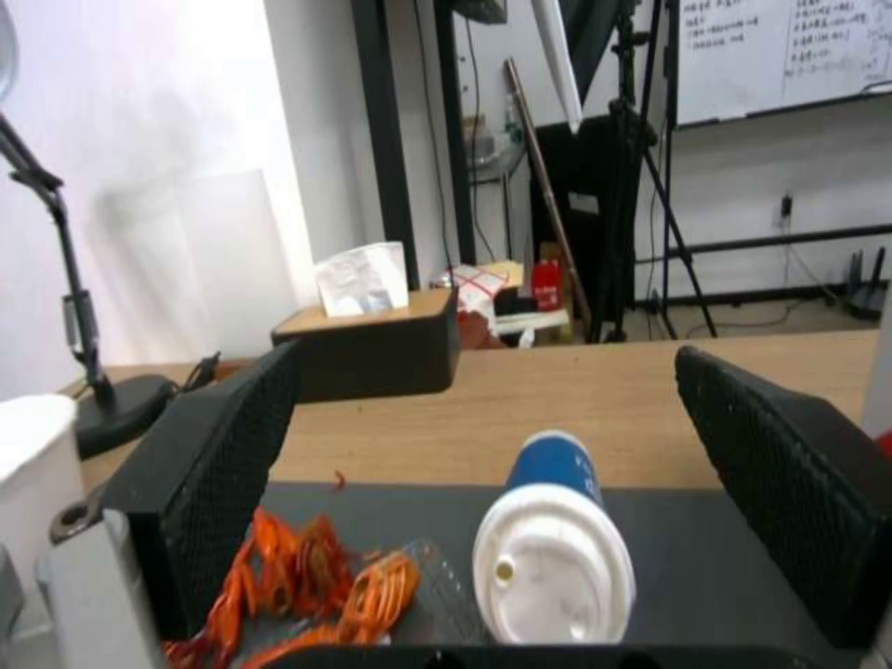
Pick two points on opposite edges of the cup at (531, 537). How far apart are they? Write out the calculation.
Real size: about 8.1 cm
Endpoints: (475, 537), (623, 537)
Size in the image = 623 - 475 = 148 px
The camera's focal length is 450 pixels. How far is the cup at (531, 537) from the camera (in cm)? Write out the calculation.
Distance from the camera = focal length * real size / size in the image = 450 * 8.1 / 148 = 24.6 cm
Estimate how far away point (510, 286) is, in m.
1.110
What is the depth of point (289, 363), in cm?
11.3
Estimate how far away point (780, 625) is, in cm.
26.8
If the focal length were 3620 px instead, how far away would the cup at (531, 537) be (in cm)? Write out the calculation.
Distance from the camera = focal length * real size / size in the image = 3620 * 8.1 / 148 = 198.1 cm
